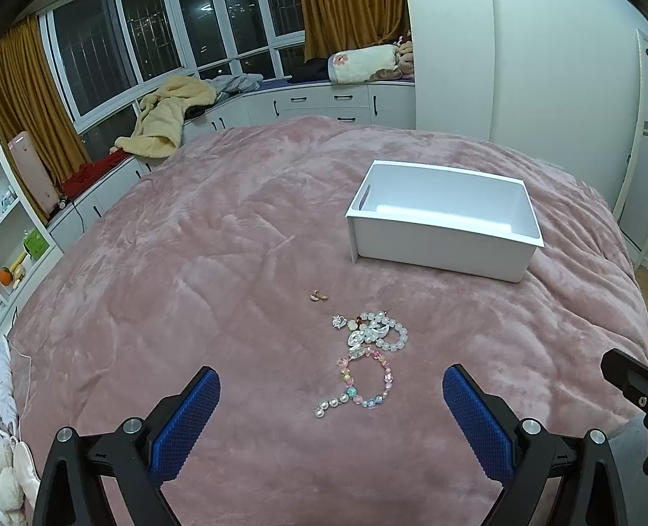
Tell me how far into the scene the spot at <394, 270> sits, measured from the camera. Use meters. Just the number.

0.436

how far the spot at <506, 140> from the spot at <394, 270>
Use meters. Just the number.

1.230

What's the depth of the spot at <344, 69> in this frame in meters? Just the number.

1.434

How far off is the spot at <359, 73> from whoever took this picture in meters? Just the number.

1.418

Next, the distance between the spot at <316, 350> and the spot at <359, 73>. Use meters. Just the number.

1.694

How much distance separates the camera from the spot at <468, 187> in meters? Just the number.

0.449

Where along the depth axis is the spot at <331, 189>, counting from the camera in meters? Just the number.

0.612

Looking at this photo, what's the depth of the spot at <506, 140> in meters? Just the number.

1.087

